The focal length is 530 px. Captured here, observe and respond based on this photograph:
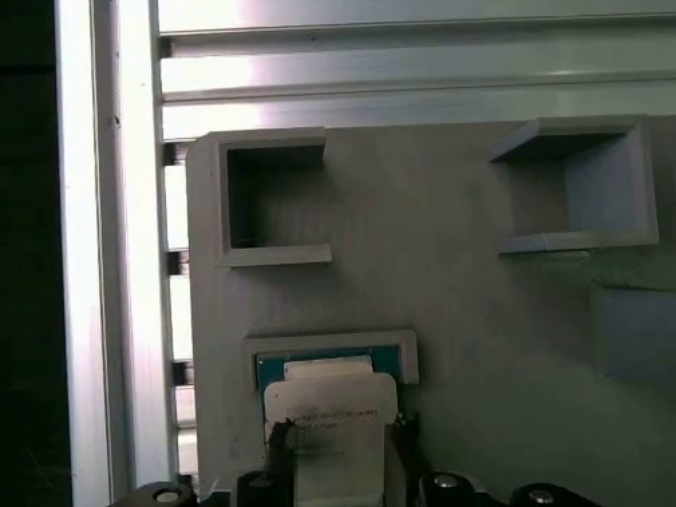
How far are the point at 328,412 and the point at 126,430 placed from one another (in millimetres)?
77

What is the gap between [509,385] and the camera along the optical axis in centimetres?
19.1

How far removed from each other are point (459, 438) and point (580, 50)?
0.151 meters

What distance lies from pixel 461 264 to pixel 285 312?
64 millimetres

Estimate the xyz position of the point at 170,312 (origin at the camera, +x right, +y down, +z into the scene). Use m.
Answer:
(-0.061, 0.021, 0.190)

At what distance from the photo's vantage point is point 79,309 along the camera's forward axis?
0.185m

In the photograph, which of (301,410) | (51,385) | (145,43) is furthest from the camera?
(51,385)

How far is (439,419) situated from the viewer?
0.622 feet

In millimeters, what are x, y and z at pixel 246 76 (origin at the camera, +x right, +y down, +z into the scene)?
(-34, -66, 193)

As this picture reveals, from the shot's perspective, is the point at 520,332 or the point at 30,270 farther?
the point at 30,270

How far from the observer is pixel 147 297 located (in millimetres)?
189

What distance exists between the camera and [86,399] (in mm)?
185

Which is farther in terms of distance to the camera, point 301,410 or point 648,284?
point 648,284

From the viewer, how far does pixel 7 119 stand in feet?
3.256

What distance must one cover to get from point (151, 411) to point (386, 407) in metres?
0.084

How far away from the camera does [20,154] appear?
3.260 ft

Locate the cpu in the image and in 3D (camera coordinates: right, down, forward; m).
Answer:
(332,424), at (-0.002, 0.054, 0.169)

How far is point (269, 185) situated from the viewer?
187mm
